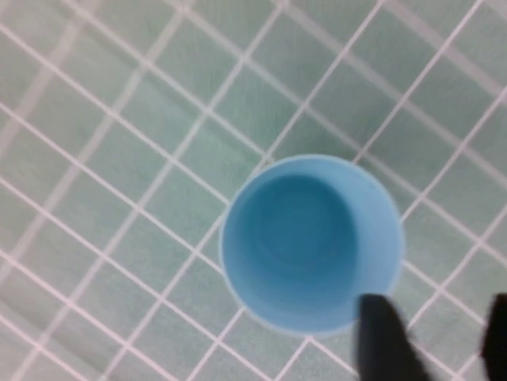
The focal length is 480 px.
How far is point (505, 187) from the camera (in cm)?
31.4
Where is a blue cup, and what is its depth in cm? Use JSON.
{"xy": [311, 241], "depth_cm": 31.3}
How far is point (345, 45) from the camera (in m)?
0.305
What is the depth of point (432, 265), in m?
0.321
